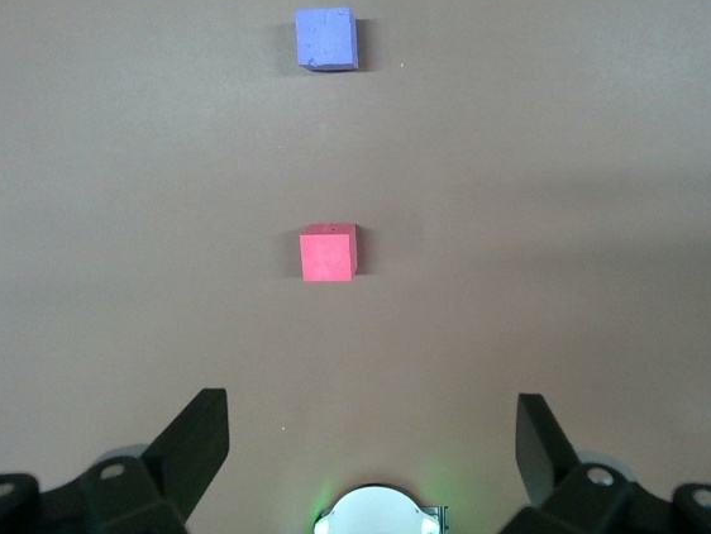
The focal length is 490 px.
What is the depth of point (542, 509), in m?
0.09
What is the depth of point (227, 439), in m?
0.16
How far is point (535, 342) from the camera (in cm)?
67.6
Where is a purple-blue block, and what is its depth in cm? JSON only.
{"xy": [325, 31], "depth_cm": 53.6}
